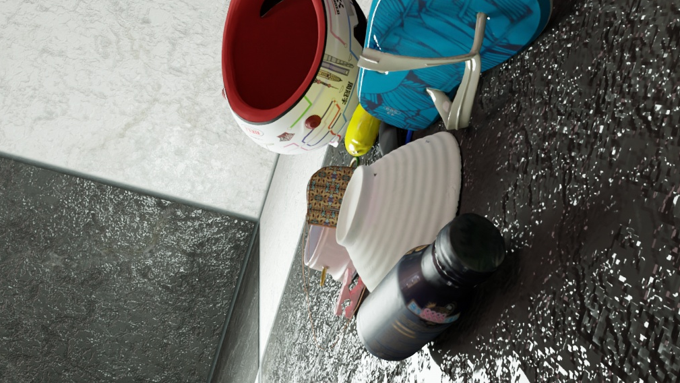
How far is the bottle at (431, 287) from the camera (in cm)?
42.7
